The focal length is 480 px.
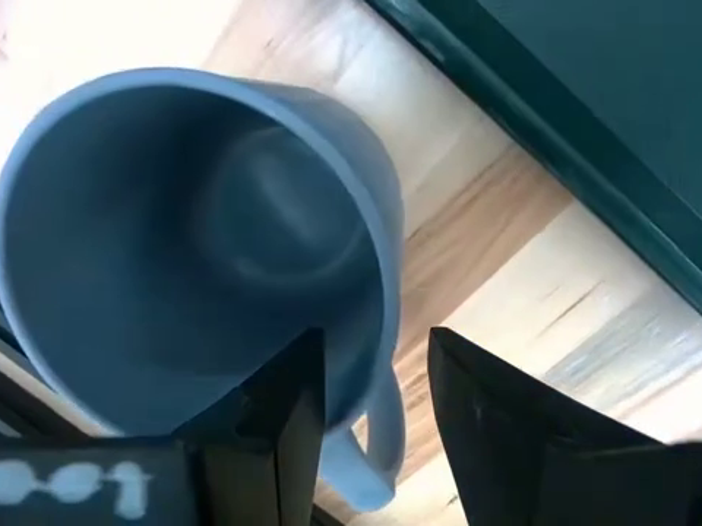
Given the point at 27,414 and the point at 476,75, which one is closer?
the point at 476,75

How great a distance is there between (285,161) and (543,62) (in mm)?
94

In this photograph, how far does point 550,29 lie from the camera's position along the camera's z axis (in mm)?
154

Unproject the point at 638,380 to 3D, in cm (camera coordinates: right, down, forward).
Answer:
(11.5, 4.7, 19.0)

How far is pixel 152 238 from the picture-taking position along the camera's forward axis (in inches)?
5.94

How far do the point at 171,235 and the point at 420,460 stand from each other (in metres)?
0.15

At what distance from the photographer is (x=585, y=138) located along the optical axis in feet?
0.51

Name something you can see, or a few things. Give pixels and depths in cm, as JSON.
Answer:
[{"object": "mug", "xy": [192, 263], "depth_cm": 16.8}]

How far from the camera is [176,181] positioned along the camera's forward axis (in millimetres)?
160

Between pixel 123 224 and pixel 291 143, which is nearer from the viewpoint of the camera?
pixel 123 224

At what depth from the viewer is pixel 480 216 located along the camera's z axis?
0.586 ft

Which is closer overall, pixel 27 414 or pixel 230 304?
pixel 230 304

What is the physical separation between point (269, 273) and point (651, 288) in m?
0.14

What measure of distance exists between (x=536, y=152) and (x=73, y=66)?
17.8 cm

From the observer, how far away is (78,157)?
105 millimetres

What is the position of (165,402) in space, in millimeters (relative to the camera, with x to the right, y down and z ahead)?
(-48, 36, 120)

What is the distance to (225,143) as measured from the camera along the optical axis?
0.17m

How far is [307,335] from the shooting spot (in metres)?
0.10
